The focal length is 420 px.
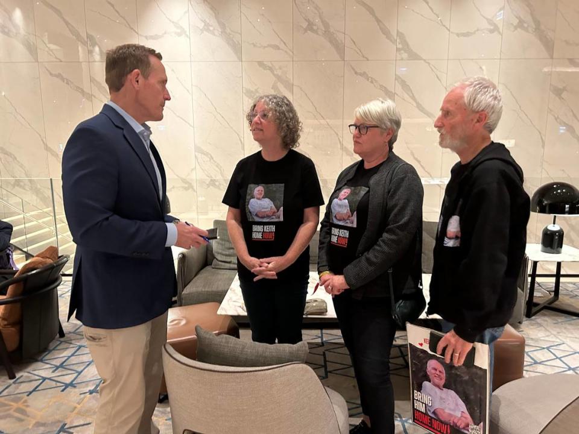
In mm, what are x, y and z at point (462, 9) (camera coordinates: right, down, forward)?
(1947, -2333, 4754)

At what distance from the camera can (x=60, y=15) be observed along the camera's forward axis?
16.2 ft

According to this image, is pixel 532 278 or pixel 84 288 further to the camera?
pixel 532 278

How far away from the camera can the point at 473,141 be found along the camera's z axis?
60.7 inches

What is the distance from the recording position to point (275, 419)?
4.39 ft

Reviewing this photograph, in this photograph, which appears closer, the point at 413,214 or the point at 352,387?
the point at 413,214

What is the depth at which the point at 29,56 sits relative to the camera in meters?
5.07

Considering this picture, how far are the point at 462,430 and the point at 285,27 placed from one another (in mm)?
4447

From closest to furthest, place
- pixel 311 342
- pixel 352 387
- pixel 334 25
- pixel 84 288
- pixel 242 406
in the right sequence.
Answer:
pixel 242 406, pixel 84 288, pixel 352 387, pixel 311 342, pixel 334 25

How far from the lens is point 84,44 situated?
4992 millimetres

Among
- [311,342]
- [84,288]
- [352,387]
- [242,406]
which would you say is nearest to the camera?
[242,406]

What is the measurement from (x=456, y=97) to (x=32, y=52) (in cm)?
531

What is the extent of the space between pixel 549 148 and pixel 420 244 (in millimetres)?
4034

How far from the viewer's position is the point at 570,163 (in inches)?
196

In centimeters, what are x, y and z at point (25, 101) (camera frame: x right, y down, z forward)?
(-324, -142, 520)

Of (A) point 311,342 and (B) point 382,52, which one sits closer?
(A) point 311,342

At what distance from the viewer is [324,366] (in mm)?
3004

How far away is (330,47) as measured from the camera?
484 cm

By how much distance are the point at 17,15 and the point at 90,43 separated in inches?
36.8

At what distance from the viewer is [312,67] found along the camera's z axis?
4.90 m

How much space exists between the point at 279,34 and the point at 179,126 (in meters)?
1.60

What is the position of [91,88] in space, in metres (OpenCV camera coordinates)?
(-2.39, -1.55, 5.11)

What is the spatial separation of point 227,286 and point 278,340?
151 centimetres
